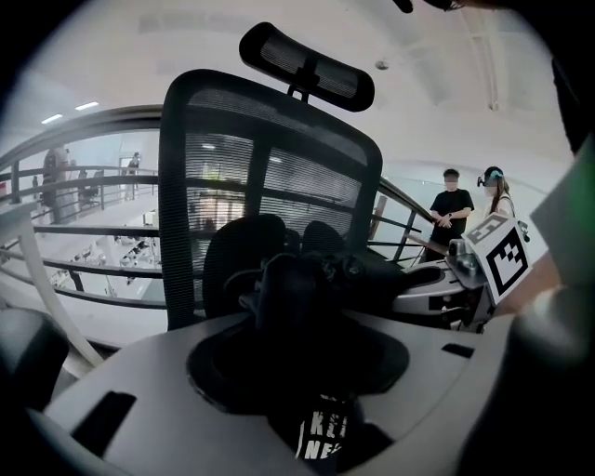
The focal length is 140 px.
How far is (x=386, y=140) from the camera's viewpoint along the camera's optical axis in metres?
2.800

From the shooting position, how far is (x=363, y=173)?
1.141 feet

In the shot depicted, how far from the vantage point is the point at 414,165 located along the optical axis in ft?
8.362

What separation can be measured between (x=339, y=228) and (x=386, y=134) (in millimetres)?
4198

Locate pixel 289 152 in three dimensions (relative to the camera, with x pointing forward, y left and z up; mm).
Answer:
(265, 17, 179)

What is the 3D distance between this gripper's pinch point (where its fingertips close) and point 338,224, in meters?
0.277

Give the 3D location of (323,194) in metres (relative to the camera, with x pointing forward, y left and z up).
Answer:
(0.318, -0.060, 0.103)

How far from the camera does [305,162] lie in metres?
0.283

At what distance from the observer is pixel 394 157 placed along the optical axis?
106.83 inches

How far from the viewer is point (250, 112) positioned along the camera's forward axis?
0.210 metres

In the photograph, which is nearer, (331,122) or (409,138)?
(331,122)

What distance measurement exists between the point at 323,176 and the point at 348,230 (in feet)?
0.511

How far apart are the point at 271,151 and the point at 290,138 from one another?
0.052 metres

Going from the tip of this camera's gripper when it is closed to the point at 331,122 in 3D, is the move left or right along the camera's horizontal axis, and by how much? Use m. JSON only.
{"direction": "right", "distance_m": 0.074}

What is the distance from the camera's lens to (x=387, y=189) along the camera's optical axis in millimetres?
730

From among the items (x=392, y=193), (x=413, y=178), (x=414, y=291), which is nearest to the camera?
(x=414, y=291)

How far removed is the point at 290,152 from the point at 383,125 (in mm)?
4388

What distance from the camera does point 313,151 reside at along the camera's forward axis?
0.283 metres

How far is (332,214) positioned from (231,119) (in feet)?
0.978

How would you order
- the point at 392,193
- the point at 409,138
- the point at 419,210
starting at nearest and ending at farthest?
the point at 392,193 < the point at 419,210 < the point at 409,138

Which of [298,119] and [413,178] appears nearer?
[298,119]

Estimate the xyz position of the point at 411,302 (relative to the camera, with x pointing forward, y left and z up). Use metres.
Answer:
(0.126, -0.129, -0.073)

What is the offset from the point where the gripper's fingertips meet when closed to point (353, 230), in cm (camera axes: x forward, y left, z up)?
(26.3, -14.8, 7.8)

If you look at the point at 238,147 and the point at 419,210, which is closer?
the point at 238,147

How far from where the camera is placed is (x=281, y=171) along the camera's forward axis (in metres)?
0.269

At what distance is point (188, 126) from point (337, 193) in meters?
0.346

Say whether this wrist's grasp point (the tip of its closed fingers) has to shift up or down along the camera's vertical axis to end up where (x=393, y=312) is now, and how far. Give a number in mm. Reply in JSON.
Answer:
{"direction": "down", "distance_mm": 40}
